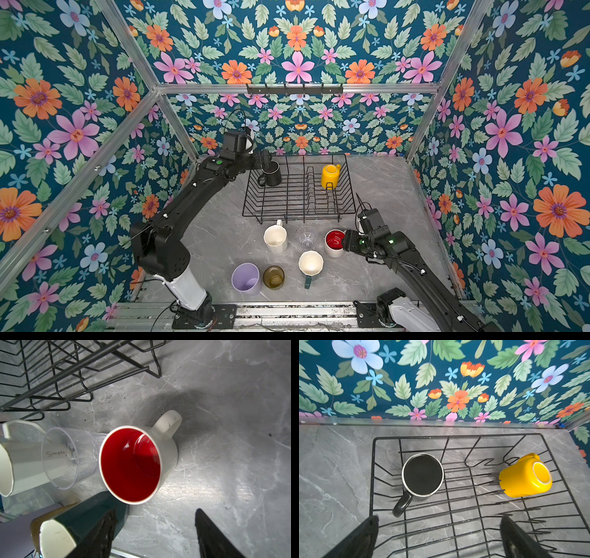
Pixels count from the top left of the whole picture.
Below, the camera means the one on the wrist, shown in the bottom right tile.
- Given the yellow mug at <525, 476> and the point at <469, 476>, return the one farther from the camera.
- My answer is the point at <469, 476>.
- what depth is the black mug at <421, 474> at
Answer in meters. Round it.
- The camera is 0.25 m from the black mug at <421, 474>.
- Next, the distance between the point at <549, 353> and the yellow mug at <525, 476>. Answer in meters. Round it.
- Best guess: 0.29 m.
- So how far is the black mug at <421, 474> from the point at <509, 366>? Answer in meters. Round it.
- I'd say 0.34 m.
- How far back from the lens is the point at <360, 399>? Answer in meters. Round it.
- 0.35 m, roughly.
